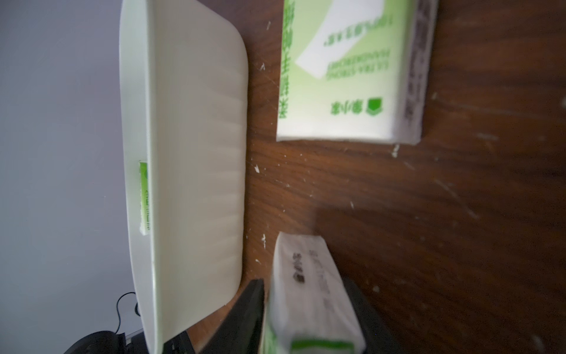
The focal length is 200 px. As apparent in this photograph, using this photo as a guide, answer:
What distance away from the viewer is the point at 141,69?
0.21m

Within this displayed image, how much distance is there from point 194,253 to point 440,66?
0.481ft

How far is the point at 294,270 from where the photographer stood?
3.11 inches

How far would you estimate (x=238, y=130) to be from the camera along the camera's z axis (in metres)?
0.14

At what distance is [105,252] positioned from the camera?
496 mm

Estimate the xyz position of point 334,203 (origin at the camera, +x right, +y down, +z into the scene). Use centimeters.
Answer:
(2.2, 1.1, 9.7)

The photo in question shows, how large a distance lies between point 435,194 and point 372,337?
0.05 meters

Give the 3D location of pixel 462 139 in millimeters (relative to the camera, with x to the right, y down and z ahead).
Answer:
(53, -11, 61)

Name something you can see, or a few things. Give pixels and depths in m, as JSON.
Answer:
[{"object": "blurred green packet", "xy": [306, 291], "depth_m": 0.070}]

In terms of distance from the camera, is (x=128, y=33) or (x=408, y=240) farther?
(x=128, y=33)

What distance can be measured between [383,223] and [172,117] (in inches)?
4.48

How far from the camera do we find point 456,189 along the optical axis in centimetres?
6.3

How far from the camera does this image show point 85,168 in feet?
1.48

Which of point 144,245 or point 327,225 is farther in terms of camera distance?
point 144,245

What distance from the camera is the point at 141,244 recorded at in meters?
0.23

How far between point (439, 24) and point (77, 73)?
63.3 cm

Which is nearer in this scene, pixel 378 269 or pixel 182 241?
pixel 378 269

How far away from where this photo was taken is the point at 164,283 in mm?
113
